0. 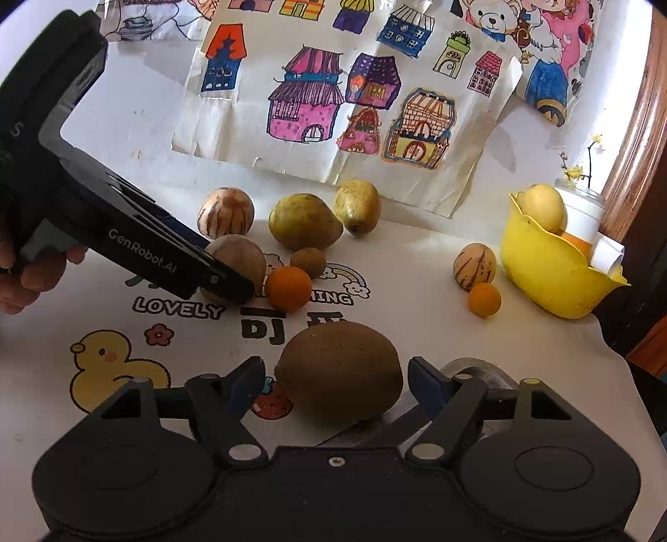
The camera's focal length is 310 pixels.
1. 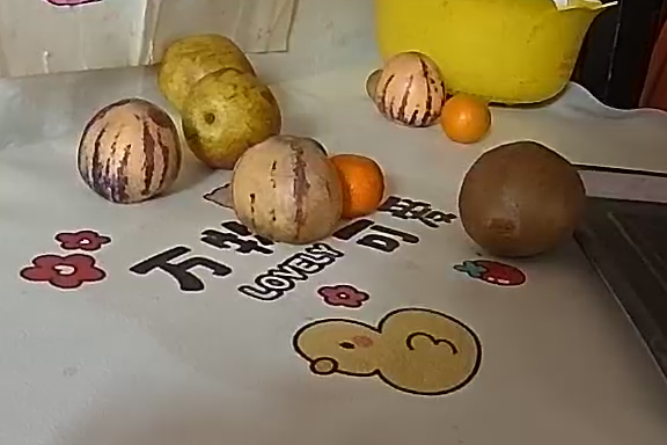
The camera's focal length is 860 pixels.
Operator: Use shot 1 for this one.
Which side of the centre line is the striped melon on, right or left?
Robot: left
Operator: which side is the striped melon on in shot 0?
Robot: right
